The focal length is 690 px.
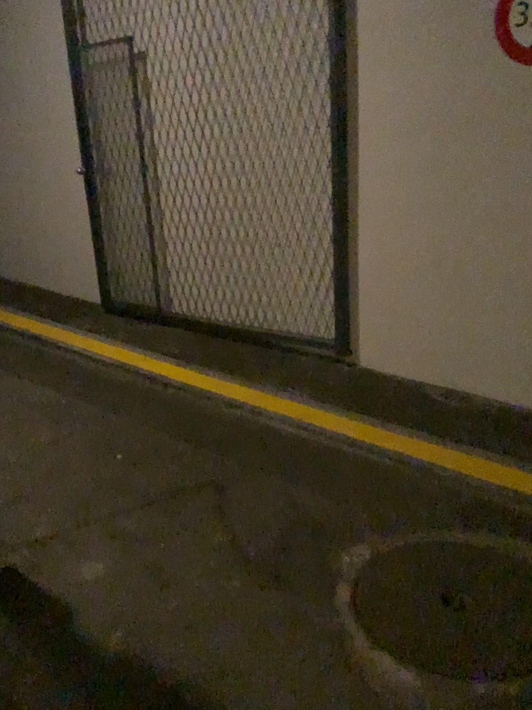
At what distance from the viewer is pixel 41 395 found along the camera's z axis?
403 cm

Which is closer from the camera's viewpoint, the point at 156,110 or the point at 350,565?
the point at 350,565

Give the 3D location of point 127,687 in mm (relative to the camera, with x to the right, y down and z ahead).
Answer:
(-386, 923, 1900)

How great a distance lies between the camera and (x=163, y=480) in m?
3.00

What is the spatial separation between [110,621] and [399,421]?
1.74 m

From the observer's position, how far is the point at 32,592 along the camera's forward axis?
231 centimetres

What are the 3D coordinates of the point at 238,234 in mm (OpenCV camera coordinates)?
(-175, -770, 4401)

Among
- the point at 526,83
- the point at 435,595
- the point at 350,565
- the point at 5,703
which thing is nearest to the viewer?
the point at 5,703

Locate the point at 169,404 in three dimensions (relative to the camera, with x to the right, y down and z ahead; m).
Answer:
(-0.53, 0.28, 3.77)

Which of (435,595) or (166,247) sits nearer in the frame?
(435,595)

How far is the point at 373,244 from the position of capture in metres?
3.73

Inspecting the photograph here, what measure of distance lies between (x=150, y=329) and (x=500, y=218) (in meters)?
2.65

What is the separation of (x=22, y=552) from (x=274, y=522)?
0.95m

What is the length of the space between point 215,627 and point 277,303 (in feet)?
8.25

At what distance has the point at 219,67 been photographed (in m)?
4.15

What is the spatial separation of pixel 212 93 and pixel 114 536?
2.83 meters

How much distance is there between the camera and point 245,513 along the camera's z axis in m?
2.73

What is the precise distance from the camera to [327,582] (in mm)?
2294

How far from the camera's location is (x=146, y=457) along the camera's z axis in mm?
3217

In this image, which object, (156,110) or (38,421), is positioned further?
(156,110)

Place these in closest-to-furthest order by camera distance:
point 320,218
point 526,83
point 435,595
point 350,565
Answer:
point 435,595 < point 350,565 < point 526,83 < point 320,218

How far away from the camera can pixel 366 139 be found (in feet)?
11.8

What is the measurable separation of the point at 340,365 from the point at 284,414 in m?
0.65
